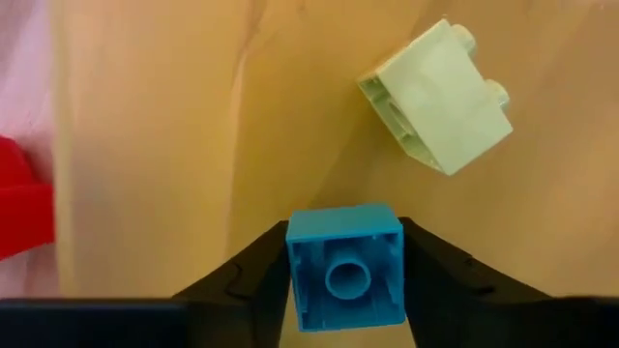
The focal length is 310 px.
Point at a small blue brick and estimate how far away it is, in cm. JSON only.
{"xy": [344, 241], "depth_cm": 9.1}
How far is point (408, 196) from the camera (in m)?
0.115
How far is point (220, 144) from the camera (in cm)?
10.9
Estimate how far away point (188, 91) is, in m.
0.104
